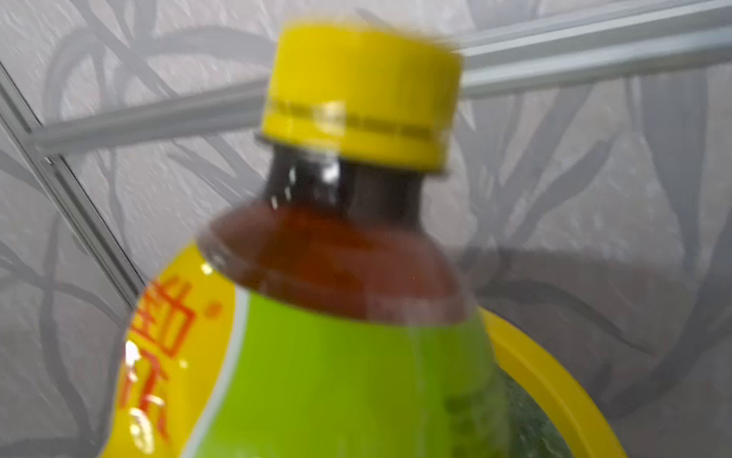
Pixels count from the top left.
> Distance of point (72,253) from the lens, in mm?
707 millimeters
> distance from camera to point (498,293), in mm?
505 millimeters
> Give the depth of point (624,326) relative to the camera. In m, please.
0.472 meters
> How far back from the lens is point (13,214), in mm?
632 millimeters
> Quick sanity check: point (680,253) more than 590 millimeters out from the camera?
no
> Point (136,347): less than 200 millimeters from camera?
yes
